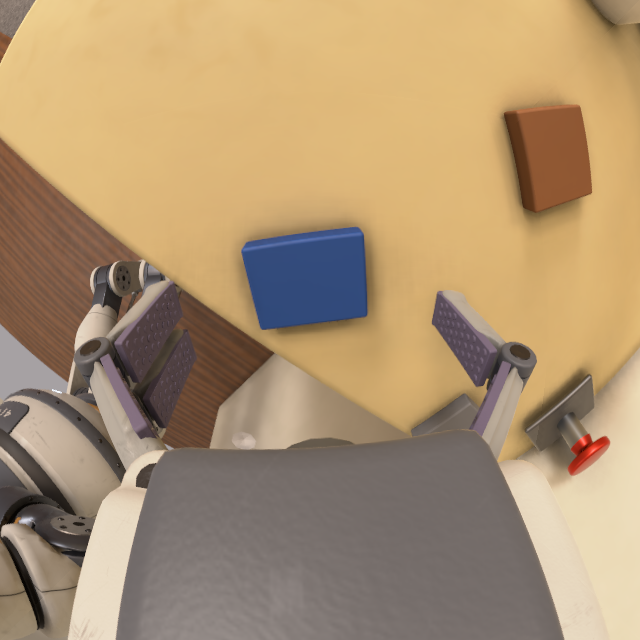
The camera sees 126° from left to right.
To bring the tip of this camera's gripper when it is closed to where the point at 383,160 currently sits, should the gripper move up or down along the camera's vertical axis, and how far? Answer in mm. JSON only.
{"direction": "up", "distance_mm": 76}

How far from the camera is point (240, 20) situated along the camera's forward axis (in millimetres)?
81

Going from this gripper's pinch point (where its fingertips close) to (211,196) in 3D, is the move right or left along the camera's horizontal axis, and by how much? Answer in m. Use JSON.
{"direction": "left", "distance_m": 0.050}

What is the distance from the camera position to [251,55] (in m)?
0.09

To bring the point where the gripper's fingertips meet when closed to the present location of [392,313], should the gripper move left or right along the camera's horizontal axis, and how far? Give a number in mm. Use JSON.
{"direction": "right", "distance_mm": 49}

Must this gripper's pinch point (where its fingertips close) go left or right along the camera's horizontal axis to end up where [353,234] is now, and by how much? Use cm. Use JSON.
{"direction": "right", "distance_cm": 2.0}

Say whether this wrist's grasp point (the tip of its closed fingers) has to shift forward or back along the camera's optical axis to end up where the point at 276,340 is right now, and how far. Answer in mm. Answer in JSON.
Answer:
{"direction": "forward", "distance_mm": 46}

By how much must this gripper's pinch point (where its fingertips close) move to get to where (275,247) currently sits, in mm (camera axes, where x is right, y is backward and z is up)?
(-17, -1, 31)

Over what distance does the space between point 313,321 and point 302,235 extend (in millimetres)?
46

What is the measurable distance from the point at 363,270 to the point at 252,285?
2.21 inches

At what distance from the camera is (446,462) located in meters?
0.02

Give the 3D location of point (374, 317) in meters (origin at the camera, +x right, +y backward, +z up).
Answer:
(0.033, -0.174, 0.002)

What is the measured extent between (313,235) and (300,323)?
0.157ft

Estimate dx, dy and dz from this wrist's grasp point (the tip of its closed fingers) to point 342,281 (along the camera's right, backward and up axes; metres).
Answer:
(0.016, -0.012, 0.016)

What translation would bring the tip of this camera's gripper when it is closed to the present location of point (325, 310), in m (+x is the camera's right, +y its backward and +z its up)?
(0.007, -0.021, 0.002)

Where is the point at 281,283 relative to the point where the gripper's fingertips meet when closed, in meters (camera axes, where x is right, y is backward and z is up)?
(-0.015, -0.011, 0.015)

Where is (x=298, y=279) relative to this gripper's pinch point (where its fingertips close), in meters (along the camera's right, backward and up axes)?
(-0.006, -0.010, 0.017)

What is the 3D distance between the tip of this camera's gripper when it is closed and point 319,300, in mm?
19

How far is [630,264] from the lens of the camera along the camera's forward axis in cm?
15.9

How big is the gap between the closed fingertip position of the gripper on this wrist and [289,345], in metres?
0.05
